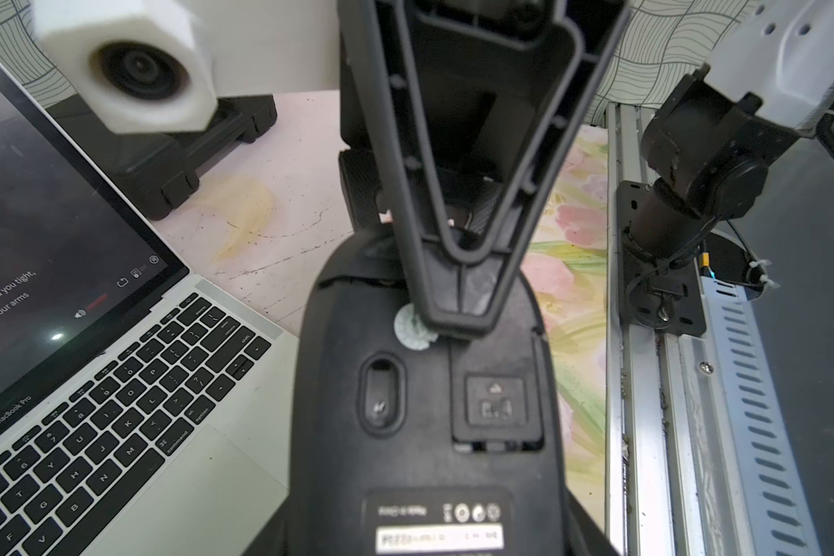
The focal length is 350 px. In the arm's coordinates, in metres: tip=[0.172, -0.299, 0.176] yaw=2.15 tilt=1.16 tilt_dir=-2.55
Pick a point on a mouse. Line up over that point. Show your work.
Mouse: at (418, 420)
Going straight down, the gripper lands at: (426, 488)
Offset right in the picture: about -0.001 m
Offset up in the picture: about 0.003 m
Picture right, in the arm's axes = (cos(yaw), sin(yaw)) = (cos(2.15), sin(2.15)) = (-0.547, 0.837)
Picture up, in the arm's axes = (-sin(yaw), cos(yaw)) = (-0.837, -0.547)
Move = offset right * picture right + offset up * picture up = -0.001 * (-0.547, 0.837) + 0.003 * (-0.837, -0.547) = (-0.002, -0.002) m
Target = tip + move = (0.172, -0.299) + (-0.002, -0.002) = (0.170, -0.301) m
Distance to move = sqrt((-0.002)^2 + (-0.002)^2) = 0.003 m
Lined up already (within 0.02 m)? 0.003 < 0.02, so yes
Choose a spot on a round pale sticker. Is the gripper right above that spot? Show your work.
Round pale sticker: at (412, 326)
Going straight down, the gripper lands at: (426, 488)
Offset right in the picture: about -0.001 m
Offset up in the picture: about 0.020 m
Picture right, in the arm's axes = (cos(yaw), sin(yaw)) = (cos(2.15), sin(2.15)) = (-0.547, 0.837)
Picture up, in the arm's axes = (-sin(yaw), cos(yaw)) = (-0.837, -0.547)
Move = offset right * picture right + offset up * picture up = -0.001 * (-0.547, 0.837) + 0.020 * (-0.837, -0.547) = (-0.016, -0.012) m
Target = tip + move = (0.172, -0.299) + (-0.016, -0.012) = (0.156, -0.311) m
Distance to move = sqrt((-0.016)^2 + (-0.012)^2) = 0.02000 m
Lined up (within 0.02 m)? 0.02000 >= 0.02, so no
